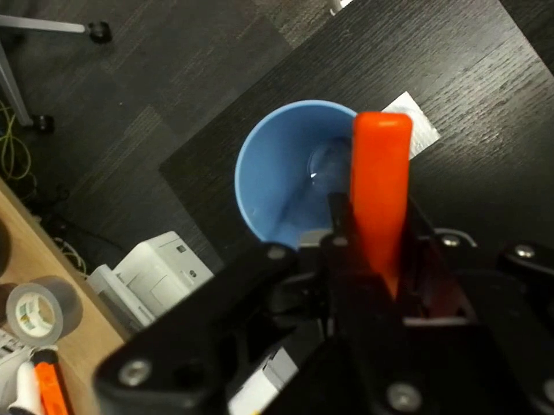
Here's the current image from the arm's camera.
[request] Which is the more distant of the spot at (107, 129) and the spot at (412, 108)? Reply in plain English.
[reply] I'd go with the spot at (107, 129).
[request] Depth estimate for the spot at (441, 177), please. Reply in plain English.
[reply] Roughly 411 millimeters from the viewpoint.
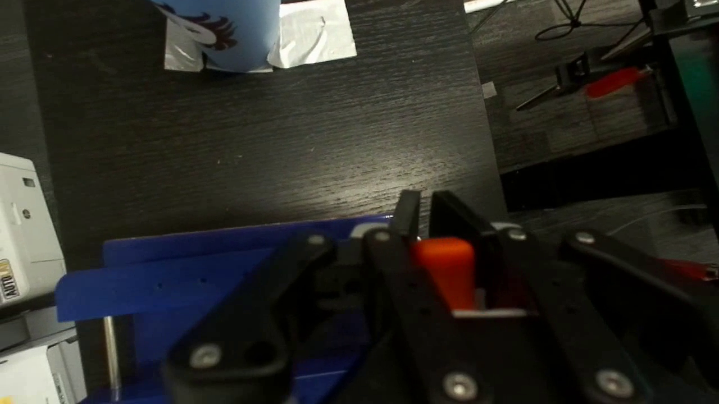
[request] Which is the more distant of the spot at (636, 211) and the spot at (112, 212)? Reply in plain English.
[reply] I'd go with the spot at (636, 211).
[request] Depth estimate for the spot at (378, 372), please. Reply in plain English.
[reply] Roughly 80 millimeters from the viewpoint.
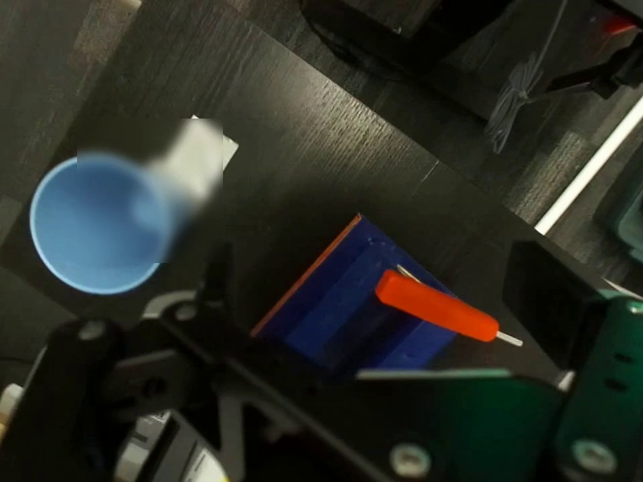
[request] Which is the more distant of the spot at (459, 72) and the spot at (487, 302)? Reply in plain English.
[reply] I'd go with the spot at (459, 72).
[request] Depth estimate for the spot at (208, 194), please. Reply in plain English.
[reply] Roughly 511 millimeters from the viewpoint.
